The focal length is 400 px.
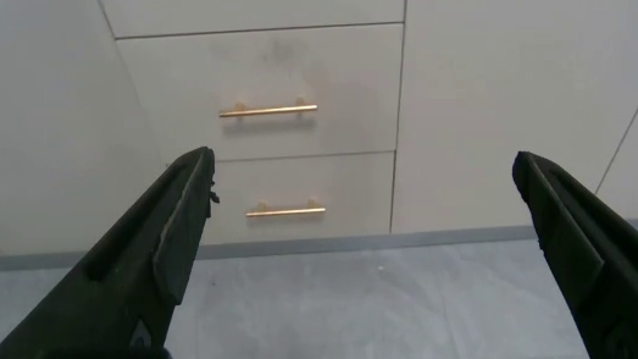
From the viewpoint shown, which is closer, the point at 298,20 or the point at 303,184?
the point at 298,20

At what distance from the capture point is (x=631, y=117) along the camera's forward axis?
65.9 cm

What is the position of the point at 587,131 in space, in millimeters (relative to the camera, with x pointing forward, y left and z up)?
(678, -474, 85)

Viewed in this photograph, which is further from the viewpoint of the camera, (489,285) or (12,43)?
(489,285)

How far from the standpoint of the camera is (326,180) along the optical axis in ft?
2.449

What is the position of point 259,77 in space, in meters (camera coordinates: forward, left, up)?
(0.596, 0.088, 0.152)

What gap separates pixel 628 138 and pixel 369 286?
1.821ft

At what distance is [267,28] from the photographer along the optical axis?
1.785 ft

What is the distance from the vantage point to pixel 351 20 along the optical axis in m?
0.536

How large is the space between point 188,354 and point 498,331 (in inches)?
22.35

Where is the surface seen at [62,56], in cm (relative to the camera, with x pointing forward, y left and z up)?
(57.5, 36.1, 17.4)

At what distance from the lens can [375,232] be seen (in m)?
0.865

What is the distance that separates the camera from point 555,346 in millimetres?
671

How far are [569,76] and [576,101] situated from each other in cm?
5.8

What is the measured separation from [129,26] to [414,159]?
0.490m

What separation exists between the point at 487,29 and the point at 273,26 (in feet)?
0.979

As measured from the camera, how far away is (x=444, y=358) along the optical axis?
2.254 feet

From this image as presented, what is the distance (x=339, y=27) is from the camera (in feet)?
1.781

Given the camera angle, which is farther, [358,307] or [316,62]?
[358,307]

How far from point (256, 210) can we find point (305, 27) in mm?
392

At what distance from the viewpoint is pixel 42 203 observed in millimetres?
792
